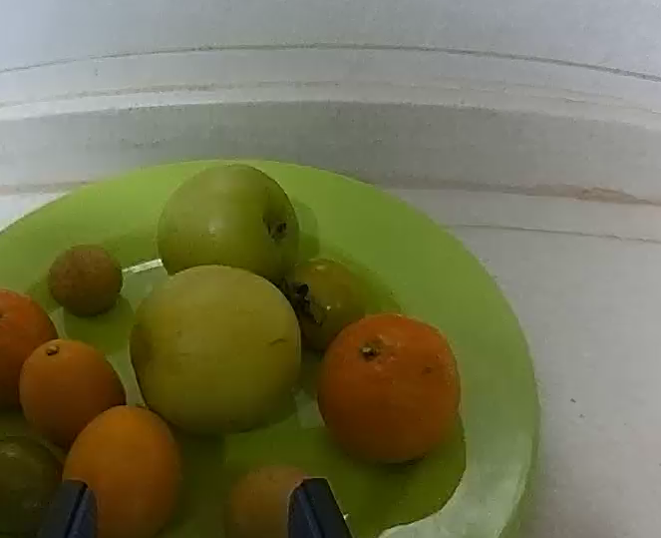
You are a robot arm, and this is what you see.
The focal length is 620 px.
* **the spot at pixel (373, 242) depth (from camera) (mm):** 234
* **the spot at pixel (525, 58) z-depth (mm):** 260
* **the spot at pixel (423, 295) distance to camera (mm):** 215
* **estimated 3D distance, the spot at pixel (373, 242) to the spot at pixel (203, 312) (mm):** 90
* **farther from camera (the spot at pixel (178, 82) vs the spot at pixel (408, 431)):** spot at pixel (178, 82)
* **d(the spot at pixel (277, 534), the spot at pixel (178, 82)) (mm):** 203
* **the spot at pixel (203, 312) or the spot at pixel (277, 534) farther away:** spot at pixel (203, 312)
